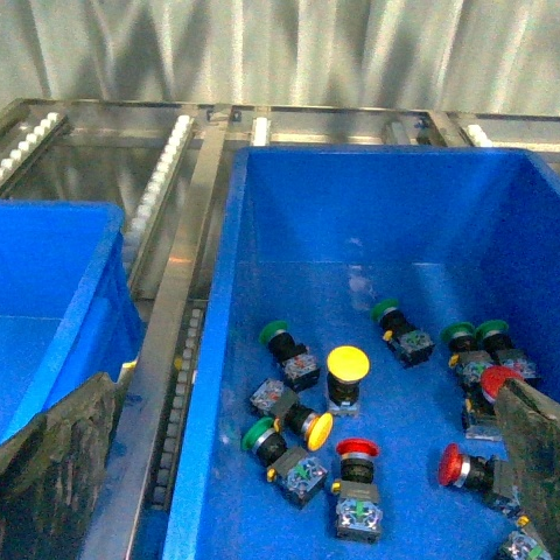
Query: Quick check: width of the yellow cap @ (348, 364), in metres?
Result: About 0.043 metres, judging by the image.
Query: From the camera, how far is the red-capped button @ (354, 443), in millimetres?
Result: Close to 431 millimetres.
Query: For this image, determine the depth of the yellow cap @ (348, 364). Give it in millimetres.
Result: Around 473 millimetres.
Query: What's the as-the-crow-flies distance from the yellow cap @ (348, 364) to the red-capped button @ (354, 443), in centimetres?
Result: About 7.9 centimetres apart.
